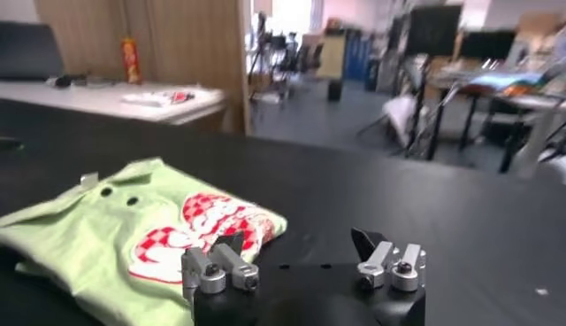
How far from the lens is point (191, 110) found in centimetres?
106.1

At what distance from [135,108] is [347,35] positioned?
703.6 cm

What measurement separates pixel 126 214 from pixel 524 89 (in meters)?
1.803

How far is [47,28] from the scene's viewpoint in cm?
134.0

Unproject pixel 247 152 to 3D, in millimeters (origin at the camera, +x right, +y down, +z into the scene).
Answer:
(-79, -31, 616)

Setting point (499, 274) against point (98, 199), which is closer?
point (499, 274)

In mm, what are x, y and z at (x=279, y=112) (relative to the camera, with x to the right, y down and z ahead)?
(-82, -825, 4399)

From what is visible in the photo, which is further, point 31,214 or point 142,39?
point 142,39

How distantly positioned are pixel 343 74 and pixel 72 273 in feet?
25.454

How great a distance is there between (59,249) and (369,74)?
684.1cm

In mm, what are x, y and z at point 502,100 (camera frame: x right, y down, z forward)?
(1056, -324, 1391)

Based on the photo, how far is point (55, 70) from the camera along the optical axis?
1.410 metres

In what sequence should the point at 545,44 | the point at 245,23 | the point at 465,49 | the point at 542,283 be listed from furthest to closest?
the point at 545,44 > the point at 465,49 > the point at 245,23 > the point at 542,283

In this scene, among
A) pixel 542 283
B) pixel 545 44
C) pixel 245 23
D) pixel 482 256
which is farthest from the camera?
pixel 545 44

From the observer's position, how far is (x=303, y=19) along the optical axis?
6.513 meters

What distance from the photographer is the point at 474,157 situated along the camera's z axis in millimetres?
2847

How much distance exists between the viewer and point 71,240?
29.4 centimetres

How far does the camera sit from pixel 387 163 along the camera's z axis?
0.580m

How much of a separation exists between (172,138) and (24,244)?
1.417ft

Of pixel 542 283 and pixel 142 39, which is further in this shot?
pixel 142 39

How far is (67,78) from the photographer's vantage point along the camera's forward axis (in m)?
1.270

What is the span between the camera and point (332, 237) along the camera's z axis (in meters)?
0.362

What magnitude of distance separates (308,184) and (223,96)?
873 millimetres
